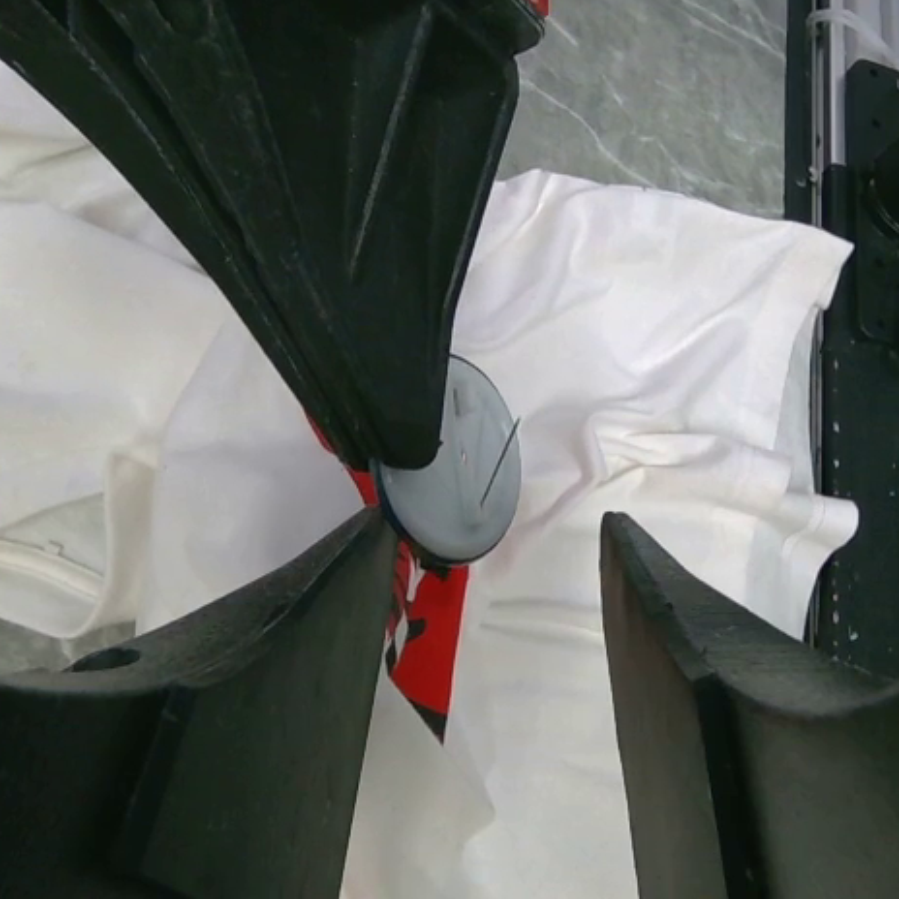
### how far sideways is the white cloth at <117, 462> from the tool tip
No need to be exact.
Left: 150mm.

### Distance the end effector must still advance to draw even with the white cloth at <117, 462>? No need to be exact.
91mm.

